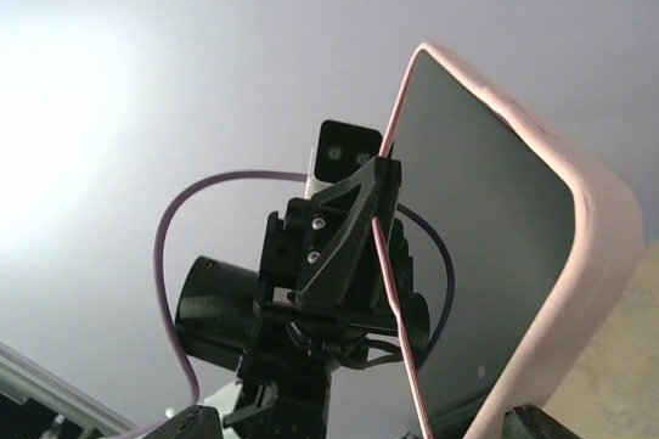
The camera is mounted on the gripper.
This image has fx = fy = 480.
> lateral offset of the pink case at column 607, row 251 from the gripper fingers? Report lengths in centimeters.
right: 3.9cm
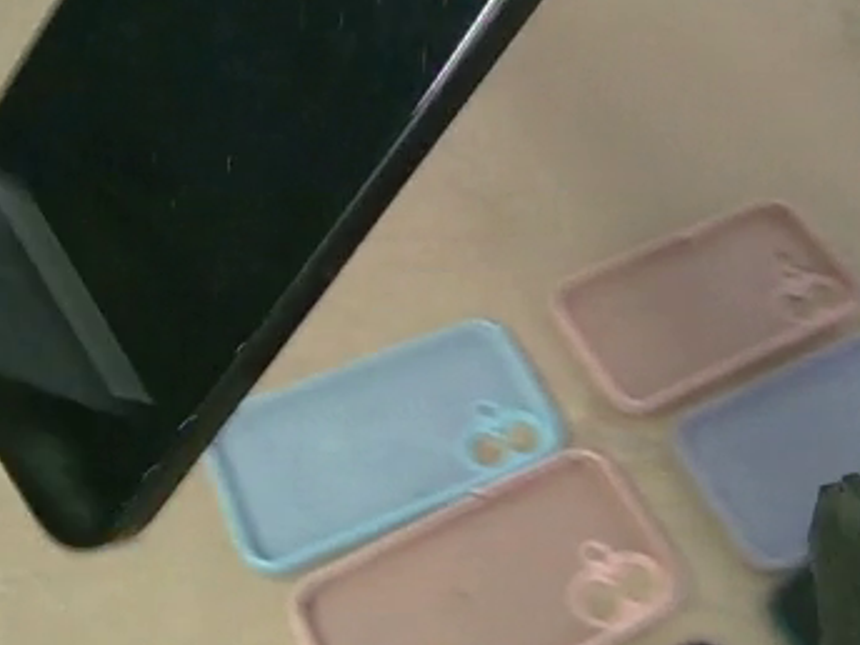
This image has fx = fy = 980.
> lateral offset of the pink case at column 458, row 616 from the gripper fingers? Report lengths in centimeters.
right: 2.9cm
